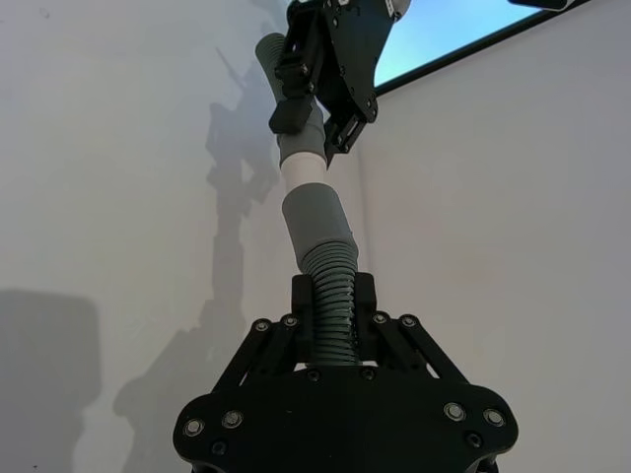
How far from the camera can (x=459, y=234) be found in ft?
1.907

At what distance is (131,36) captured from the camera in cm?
29.3

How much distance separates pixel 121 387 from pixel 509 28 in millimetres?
810

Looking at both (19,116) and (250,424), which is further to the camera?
(19,116)

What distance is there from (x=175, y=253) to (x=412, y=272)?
0.412 meters

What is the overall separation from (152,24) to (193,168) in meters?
0.128

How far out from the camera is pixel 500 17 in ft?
2.312

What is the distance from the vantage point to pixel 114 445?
0.198m

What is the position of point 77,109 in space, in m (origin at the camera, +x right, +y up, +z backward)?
(-0.148, 0.078, -0.237)

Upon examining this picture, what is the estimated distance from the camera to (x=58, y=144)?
0.722 feet

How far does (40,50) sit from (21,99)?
39 millimetres

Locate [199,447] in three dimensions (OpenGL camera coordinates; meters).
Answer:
(-0.030, -0.054, -0.098)

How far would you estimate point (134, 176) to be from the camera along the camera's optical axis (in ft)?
0.844

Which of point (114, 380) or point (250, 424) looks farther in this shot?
point (114, 380)

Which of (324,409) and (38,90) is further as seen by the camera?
(38,90)

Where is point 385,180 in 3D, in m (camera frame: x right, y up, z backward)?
(0.125, 0.101, -0.707)

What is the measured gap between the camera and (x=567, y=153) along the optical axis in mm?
546

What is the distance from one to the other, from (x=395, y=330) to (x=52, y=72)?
0.810ft

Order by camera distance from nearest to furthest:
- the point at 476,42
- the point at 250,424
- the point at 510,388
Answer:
the point at 250,424 < the point at 510,388 < the point at 476,42

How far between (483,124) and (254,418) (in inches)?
25.78

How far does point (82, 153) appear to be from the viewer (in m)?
0.231

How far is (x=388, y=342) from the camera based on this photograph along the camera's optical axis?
0.145m

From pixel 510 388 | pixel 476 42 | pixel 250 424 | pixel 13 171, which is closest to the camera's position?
pixel 250 424
